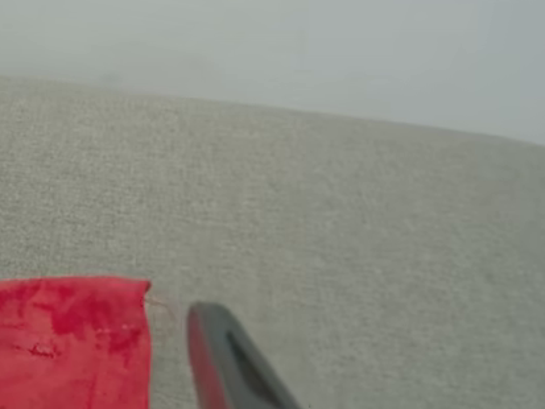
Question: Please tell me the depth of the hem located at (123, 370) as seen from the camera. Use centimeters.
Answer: Approximately 19.0 centimeters

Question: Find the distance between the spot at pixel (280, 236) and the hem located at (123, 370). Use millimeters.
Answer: Approximately 105 millimeters

